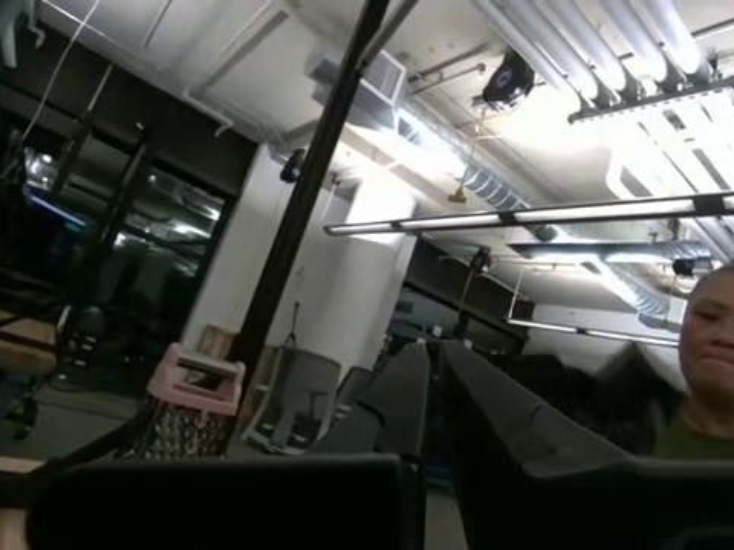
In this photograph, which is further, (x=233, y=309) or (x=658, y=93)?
(x=233, y=309)

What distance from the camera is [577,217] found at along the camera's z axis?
2762 mm

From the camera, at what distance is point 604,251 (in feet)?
13.074

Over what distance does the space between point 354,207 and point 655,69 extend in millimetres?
3513

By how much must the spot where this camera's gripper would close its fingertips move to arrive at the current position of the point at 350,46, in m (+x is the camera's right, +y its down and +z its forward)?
(-0.045, -0.444, 0.815)

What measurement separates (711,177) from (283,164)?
4.159m

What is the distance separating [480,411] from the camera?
0.072 m

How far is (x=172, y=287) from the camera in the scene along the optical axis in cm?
503.2

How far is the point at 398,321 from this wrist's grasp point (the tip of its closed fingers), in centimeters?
527.2

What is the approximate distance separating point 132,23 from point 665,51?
3980 mm

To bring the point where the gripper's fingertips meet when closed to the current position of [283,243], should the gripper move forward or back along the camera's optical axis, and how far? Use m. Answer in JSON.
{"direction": "forward", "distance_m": 0.743}

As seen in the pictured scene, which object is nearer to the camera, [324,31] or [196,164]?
[324,31]

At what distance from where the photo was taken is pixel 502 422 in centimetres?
6.8

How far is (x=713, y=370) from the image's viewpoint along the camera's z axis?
68.1 cm

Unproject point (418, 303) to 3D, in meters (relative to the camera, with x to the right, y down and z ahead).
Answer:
(0.566, 0.312, 5.437)

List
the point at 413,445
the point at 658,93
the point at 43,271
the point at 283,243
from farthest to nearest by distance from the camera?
the point at 43,271, the point at 658,93, the point at 283,243, the point at 413,445

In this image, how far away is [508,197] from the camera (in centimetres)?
372.3

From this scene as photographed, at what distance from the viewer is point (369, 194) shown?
514.1 cm

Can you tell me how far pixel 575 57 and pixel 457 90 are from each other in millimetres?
1300

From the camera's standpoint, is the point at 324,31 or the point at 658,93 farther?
the point at 324,31

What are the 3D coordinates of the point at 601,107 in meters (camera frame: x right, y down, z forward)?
(1.115, -0.795, 2.295)

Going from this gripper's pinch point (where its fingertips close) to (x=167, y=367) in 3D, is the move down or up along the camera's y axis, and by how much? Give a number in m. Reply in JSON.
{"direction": "down", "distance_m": 0.103}

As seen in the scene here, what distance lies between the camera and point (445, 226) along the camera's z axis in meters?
3.737

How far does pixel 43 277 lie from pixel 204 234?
6.411 feet

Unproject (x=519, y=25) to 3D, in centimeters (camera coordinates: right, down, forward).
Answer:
(64.1, -105.3, 205.4)

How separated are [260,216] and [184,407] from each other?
4.921m

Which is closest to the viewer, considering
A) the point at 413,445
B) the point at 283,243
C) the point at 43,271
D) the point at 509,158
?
the point at 413,445
